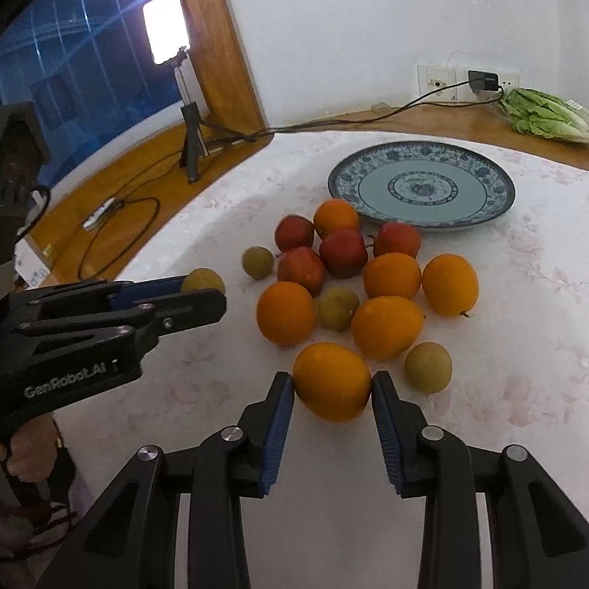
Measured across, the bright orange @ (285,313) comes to 1.3 in.
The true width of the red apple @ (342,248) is 1.1 in.
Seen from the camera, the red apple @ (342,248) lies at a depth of 6.9 in.
